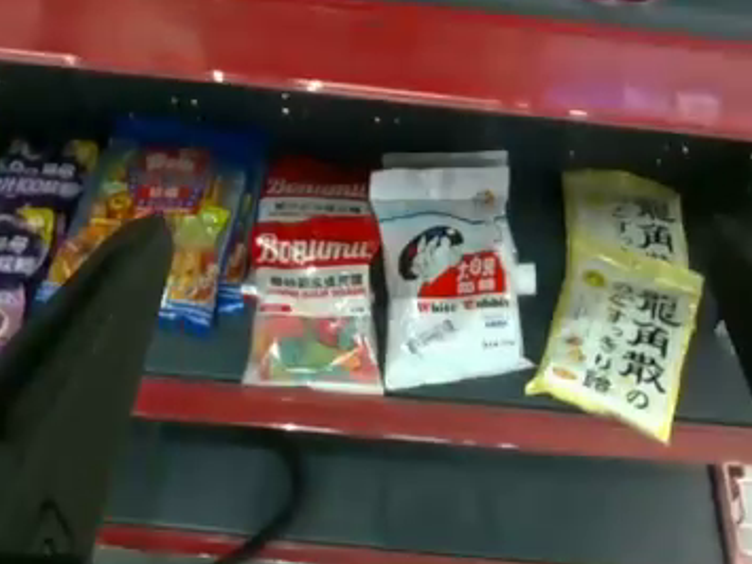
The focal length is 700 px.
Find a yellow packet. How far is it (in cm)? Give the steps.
Location: (611, 367)
Opposite edges: (556, 317), (686, 357)
Apparent size = √((686 − 556)² + (357 − 317)²) = 136 px
Actual size ≈ 12.5 cm
Distance from the camera = focal length × actual size / apparent size = 700 × 12.5 / 136 = 64.3 cm
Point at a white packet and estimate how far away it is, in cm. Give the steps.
Location: (456, 342)
Opposite edges: (434, 171), (458, 377)
Apparent size = √((458 − 434)² + (377 − 171)²) = 207 px
Actual size ≈ 20.6 cm
Distance from the camera = focal length × actual size / apparent size = 700 × 20.6 / 207 = 69.7 cm
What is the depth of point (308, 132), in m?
0.767
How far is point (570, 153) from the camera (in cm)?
77.5
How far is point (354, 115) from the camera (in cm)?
75.0
